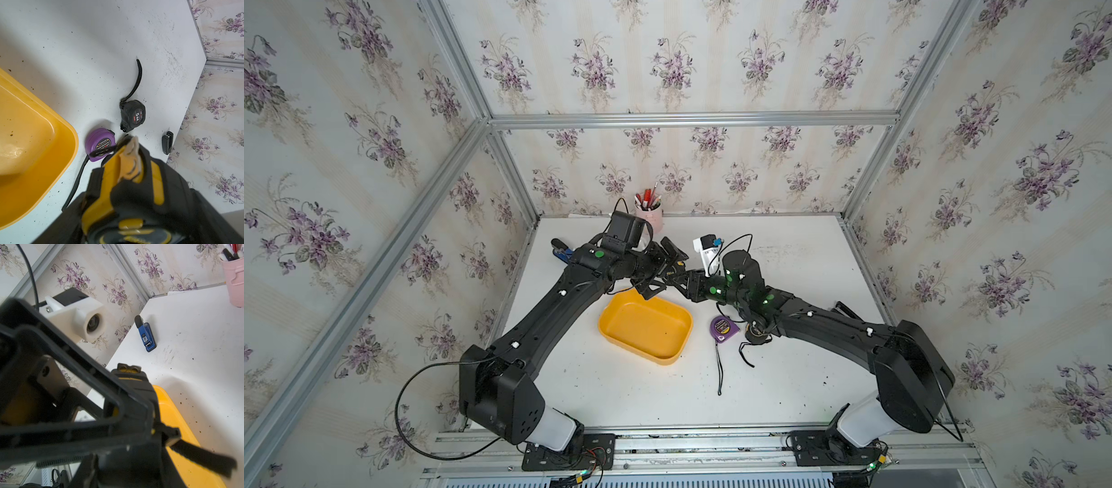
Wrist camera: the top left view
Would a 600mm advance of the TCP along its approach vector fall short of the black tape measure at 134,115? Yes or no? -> No
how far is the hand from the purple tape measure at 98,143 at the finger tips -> 230mm
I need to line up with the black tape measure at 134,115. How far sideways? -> Left by 18mm
